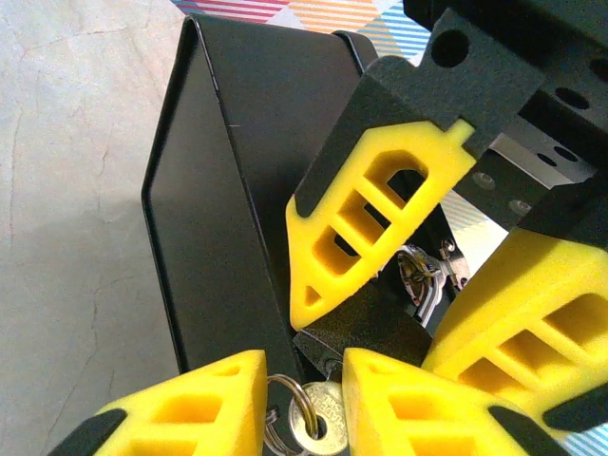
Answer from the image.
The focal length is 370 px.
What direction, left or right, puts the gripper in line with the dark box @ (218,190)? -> Left, no doubt.
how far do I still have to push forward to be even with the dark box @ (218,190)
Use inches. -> That'd be 2.5 in.
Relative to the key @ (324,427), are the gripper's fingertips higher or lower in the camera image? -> The gripper's fingertips are higher in the camera image.
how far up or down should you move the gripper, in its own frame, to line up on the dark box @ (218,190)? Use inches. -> You'd move 1.0 in up.
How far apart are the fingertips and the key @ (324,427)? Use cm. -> The gap is 1.4 cm.
